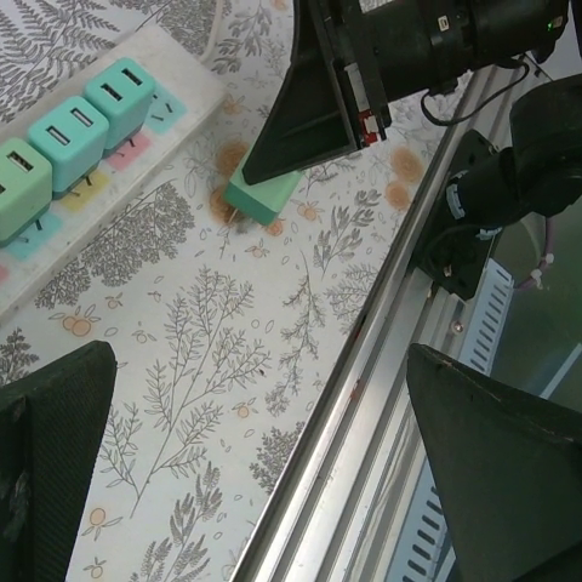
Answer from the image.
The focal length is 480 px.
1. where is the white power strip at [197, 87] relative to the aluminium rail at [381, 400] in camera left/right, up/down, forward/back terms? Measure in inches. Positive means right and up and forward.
-5.5, +9.2, -0.9
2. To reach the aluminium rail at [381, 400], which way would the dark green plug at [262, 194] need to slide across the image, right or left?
right
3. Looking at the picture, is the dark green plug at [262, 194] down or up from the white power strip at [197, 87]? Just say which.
down
